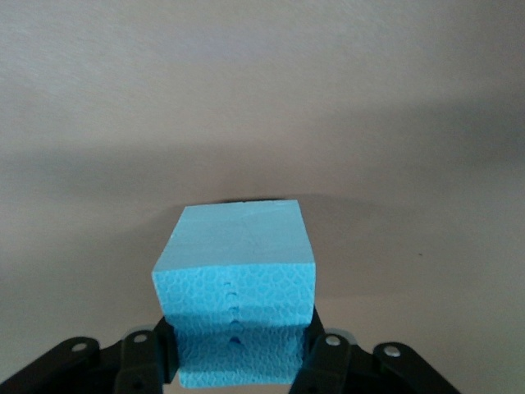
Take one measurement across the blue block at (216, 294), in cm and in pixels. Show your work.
Real size ≈ 5.8 cm
Opposite edges: (159, 297), (313, 290)
Size in pixels = √((313 - 159)² + (297 - 290)²) = 154 px
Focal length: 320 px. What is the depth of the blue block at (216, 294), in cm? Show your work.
Distance = focal length · real size / size in pixels = 320 · 5.8 / 154 = 12.1 cm
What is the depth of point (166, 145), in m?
0.18
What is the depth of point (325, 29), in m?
0.15
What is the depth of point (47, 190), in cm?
18.5
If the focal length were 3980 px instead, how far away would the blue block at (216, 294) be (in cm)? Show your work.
Distance = focal length · real size / size in pixels = 3980 · 5.8 / 154 = 149.9 cm
